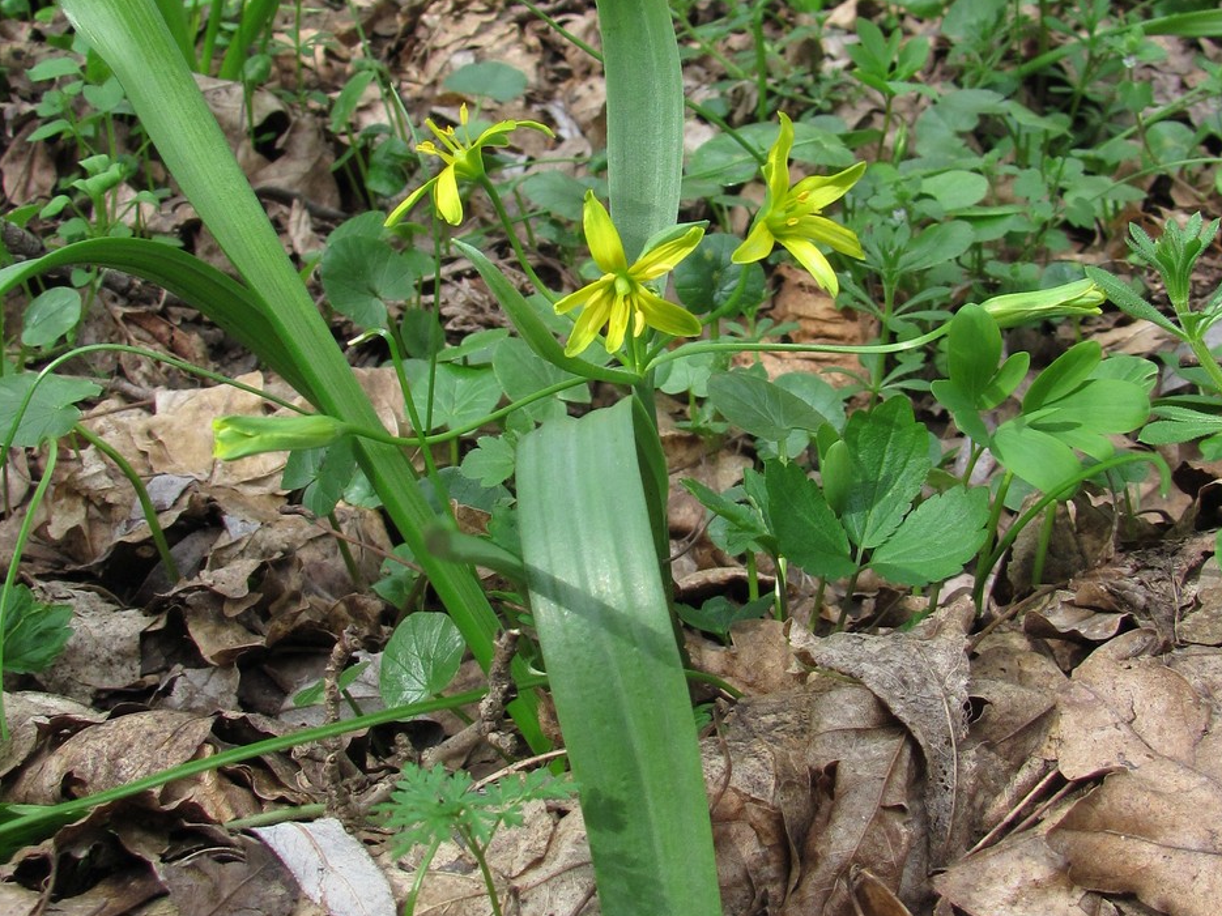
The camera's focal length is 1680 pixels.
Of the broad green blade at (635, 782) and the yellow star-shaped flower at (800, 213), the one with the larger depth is the yellow star-shaped flower.
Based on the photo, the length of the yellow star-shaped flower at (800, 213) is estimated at 0.03 meters.
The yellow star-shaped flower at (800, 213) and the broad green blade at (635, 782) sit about 0.09 meters from each other.
